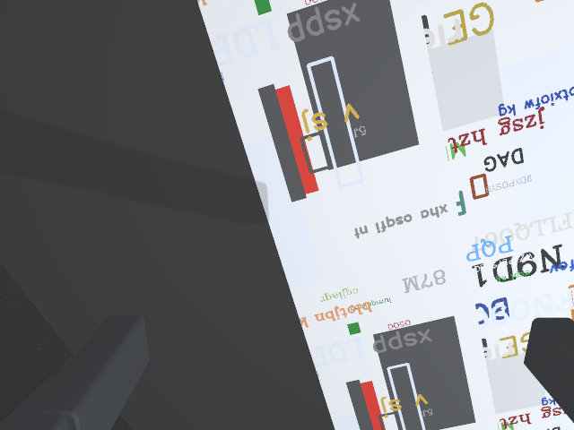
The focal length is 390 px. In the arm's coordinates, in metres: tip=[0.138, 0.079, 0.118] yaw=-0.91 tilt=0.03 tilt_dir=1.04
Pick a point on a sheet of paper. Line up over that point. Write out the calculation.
Sheet of paper: pixel (413, 194)
Spot straight below the gripper: (322, 252)
Error right in the image ≈ 0.036 m
Error up in the image ≈ 0.025 m
Image right, in the arm's axes = (cos(yaw), sin(yaw)) = (cos(-0.91), sin(-0.91)) = (0.614, -0.790)
Image up, in the arm's axes = (-sin(yaw), cos(yaw)) = (0.790, 0.614)
Move = error right × image right + error up × image up = 0.036 × (0.614, -0.790) + 0.025 × (0.790, 0.614) = (0.042, -0.013) m
New position = tip + move = (0.138, 0.079) + (0.042, -0.013) = (0.180, 0.066) m
Distance to move = √(0.042² + (-0.013)²) = 0.044 m
Lined up before the move (within 0.02 m)? 0.044 ≥ 0.02, so no
